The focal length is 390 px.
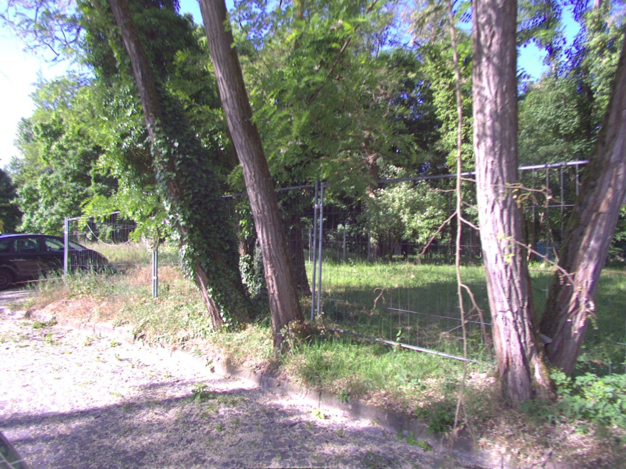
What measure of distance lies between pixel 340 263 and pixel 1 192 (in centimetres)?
4847

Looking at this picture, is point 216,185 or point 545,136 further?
point 545,136

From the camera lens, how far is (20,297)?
9.84 meters

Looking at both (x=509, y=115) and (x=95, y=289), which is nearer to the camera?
(x=509, y=115)

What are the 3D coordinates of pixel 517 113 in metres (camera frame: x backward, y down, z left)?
(-2.57, -0.75, -1.31)

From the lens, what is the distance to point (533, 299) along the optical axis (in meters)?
7.92

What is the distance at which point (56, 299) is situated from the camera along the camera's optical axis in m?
7.85

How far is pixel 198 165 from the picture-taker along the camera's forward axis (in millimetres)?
5241

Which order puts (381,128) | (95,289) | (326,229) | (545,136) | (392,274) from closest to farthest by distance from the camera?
(381,128) < (326,229) < (95,289) < (392,274) < (545,136)

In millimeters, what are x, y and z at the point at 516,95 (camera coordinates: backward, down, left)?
(-2517, -853, -1280)

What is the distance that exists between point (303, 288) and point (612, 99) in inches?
210

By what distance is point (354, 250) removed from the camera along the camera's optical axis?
189 ft

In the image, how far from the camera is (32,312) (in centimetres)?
755

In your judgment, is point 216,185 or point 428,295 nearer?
point 216,185

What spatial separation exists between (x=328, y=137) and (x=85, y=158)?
34504 mm

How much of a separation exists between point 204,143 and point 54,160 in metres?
37.0

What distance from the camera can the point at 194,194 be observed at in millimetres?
5107

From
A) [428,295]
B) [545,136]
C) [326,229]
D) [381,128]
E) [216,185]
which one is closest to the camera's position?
[381,128]

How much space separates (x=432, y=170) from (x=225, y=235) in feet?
9.23

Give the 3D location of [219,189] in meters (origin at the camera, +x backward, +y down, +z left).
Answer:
(-5.34, -0.61, 1.29)

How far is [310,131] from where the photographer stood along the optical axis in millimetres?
3557

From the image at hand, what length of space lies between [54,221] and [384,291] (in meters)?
33.0

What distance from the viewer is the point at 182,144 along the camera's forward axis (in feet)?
16.8
